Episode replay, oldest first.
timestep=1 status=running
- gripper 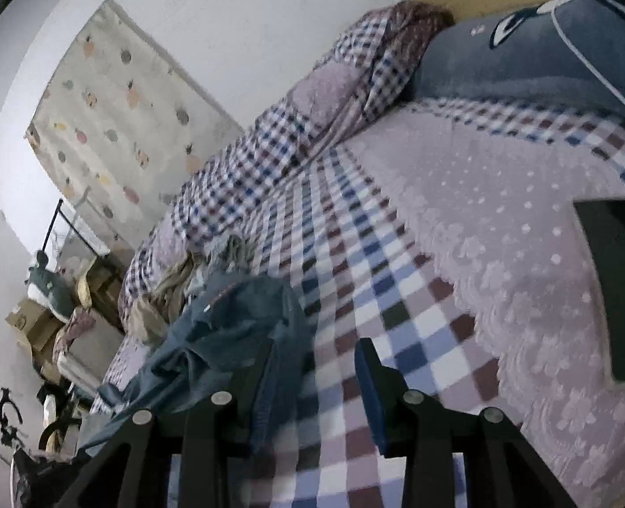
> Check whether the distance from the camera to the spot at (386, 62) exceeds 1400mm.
no
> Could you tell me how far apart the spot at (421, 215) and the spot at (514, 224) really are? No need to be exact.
~143mm
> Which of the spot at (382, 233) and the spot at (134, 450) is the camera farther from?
the spot at (382, 233)
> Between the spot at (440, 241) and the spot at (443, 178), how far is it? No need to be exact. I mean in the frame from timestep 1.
~158mm
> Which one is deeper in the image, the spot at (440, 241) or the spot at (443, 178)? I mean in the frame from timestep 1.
the spot at (443, 178)
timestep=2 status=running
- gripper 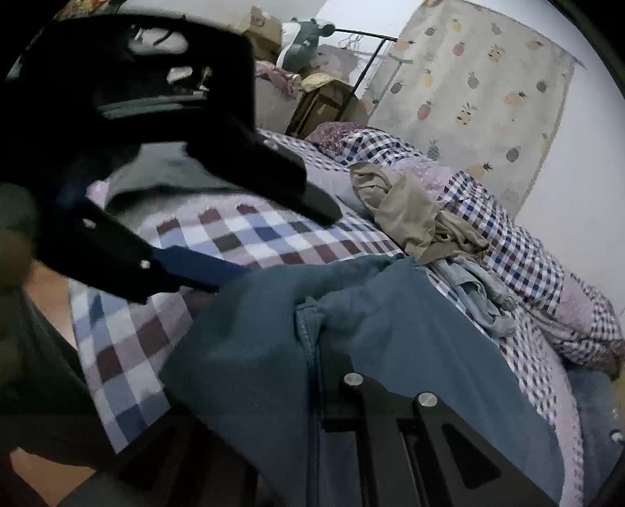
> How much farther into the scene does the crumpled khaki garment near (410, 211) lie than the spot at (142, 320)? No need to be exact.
~267mm
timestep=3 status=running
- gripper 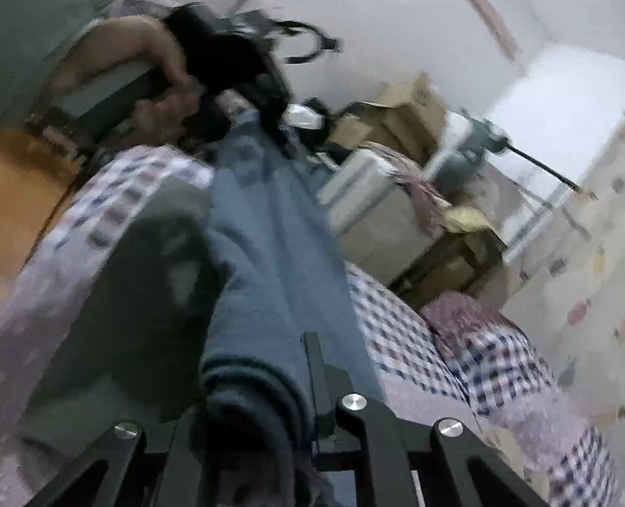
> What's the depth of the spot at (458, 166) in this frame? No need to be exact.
~1260mm
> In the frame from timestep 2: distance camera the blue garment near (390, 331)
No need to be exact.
~186mm
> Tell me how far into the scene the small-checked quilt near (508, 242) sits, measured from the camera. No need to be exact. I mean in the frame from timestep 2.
~638mm
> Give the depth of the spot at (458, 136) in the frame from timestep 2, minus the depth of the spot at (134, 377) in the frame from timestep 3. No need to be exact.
849mm
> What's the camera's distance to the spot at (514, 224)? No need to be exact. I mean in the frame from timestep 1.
~193mm
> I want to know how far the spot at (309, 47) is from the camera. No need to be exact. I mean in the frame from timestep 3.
~1357mm
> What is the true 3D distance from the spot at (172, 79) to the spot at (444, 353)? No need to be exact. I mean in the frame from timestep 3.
~818mm
